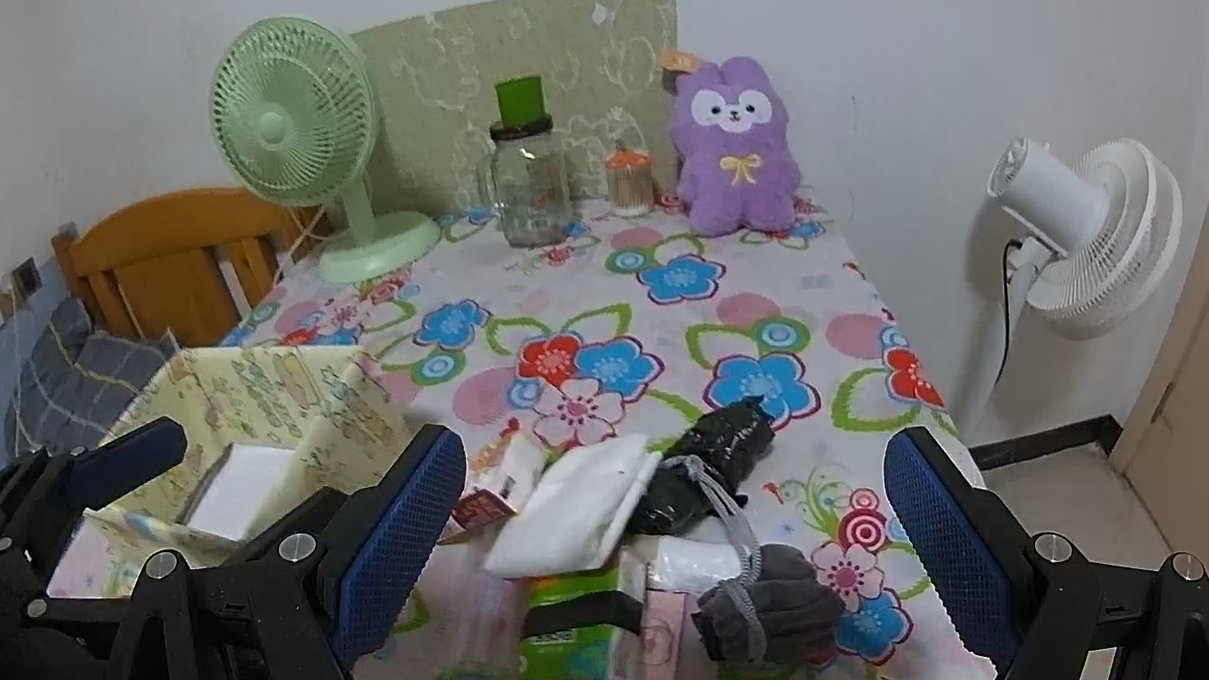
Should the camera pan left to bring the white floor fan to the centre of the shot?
no
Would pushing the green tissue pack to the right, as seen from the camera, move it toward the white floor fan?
yes
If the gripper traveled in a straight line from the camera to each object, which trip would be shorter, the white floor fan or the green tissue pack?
the green tissue pack
